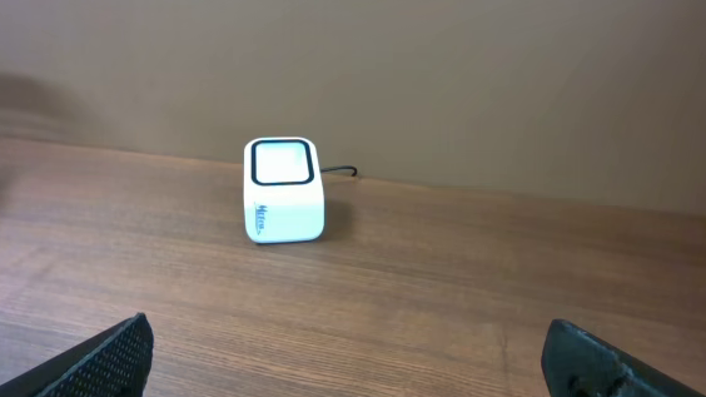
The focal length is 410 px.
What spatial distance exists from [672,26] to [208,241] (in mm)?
599

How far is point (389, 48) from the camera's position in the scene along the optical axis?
549mm

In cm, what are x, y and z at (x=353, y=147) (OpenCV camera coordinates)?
(0.1, -7.9, 62.5)

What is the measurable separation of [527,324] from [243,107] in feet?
1.616

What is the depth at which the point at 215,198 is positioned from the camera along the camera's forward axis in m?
0.559

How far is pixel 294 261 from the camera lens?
1.435ft

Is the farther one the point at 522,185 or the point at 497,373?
the point at 522,185

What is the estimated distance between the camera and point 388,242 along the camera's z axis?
47.7cm

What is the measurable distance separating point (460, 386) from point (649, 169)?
0.447 metres

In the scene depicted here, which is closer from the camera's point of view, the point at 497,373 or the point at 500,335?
the point at 497,373

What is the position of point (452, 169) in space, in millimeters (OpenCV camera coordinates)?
(149, -43, 610)

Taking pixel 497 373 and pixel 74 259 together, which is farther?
pixel 74 259

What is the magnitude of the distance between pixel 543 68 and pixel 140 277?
21.04 inches

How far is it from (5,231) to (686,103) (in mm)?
841

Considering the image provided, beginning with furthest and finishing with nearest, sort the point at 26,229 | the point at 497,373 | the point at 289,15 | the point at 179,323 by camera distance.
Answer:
the point at 289,15
the point at 26,229
the point at 179,323
the point at 497,373

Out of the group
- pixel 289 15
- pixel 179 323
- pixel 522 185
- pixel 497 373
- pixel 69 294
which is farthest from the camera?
pixel 522 185

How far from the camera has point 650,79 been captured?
50.4 cm

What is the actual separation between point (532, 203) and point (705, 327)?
0.798ft

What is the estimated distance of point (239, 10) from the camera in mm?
563

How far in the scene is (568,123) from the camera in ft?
1.796

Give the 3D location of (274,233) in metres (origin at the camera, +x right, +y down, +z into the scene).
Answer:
(-0.088, 0.039, 0.458)

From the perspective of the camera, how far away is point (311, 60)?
1.893 ft

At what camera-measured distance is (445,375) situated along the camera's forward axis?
314 millimetres
